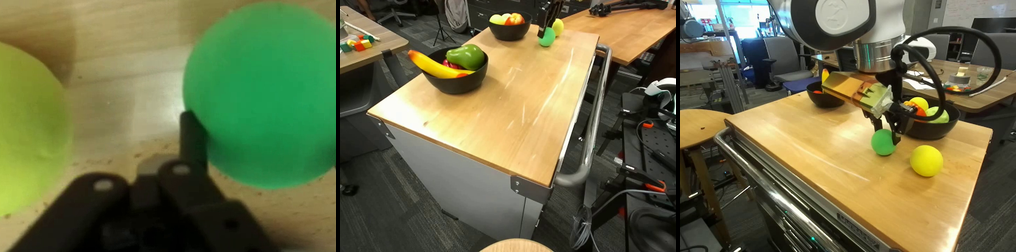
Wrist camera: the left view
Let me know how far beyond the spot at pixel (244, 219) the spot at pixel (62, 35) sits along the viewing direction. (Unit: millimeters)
90
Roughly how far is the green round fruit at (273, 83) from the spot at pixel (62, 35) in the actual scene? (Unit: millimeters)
88
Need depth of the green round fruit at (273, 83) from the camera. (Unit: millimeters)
133
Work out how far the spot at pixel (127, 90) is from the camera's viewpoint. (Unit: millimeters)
193
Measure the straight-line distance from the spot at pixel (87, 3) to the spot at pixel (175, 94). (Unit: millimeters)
48
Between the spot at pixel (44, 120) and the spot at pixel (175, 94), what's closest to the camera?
spot at pixel (44, 120)
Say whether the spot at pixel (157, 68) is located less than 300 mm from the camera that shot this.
Yes
